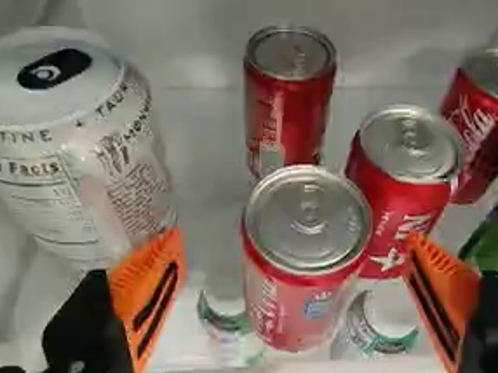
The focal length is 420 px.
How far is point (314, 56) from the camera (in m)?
0.248
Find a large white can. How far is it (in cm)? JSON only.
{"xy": [58, 129], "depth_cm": 13.5}
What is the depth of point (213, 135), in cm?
36.3
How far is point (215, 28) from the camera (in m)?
0.363
